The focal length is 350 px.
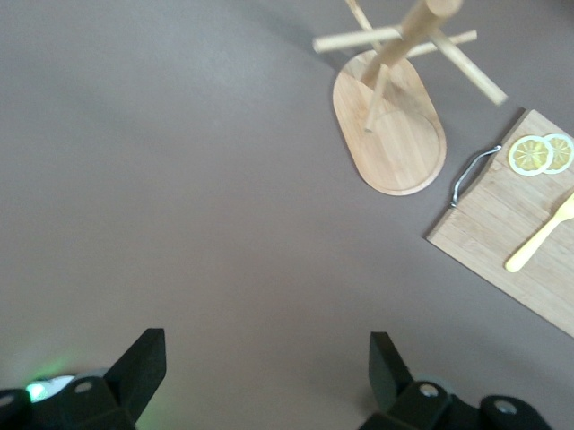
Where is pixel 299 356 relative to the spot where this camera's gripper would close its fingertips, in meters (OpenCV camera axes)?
(0.027, 0.183, 0.451)

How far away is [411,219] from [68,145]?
564mm

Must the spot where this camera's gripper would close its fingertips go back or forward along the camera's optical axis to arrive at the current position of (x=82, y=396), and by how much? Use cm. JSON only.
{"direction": "back", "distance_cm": 6.3}

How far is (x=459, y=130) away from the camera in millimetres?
523

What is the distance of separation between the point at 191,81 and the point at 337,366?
0.54 m

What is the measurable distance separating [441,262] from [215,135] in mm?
417

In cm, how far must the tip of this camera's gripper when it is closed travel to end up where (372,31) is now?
25.6

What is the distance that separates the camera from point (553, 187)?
0.52 meters

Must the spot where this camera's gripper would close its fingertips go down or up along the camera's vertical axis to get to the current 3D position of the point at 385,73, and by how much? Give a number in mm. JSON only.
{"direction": "up", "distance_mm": 220}

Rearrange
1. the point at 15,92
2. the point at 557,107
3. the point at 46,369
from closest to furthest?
1. the point at 557,107
2. the point at 15,92
3. the point at 46,369

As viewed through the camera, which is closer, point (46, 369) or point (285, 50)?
point (285, 50)

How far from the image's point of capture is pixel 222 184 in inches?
21.97

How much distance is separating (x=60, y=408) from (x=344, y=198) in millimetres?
487

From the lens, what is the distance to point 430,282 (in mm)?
575

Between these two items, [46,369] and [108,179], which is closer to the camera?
[108,179]

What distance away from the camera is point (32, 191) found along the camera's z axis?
57.6 centimetres

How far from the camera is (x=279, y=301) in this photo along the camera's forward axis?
1.952 ft

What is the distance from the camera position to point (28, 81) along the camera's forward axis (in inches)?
21.20

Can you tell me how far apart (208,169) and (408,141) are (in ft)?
1.02

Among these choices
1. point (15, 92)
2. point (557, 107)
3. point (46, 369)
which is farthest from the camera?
point (46, 369)

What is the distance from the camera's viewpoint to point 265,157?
0.55 metres

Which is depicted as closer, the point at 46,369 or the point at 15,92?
the point at 15,92

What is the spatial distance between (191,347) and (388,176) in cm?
45.1

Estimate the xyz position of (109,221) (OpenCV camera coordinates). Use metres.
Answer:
(-0.302, 0.005, 0.580)

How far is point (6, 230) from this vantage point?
0.59 m

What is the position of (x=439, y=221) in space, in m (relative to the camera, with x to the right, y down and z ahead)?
(0.238, 0.005, 0.550)

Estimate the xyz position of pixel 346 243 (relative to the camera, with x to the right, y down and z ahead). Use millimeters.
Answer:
(93, 40, 568)
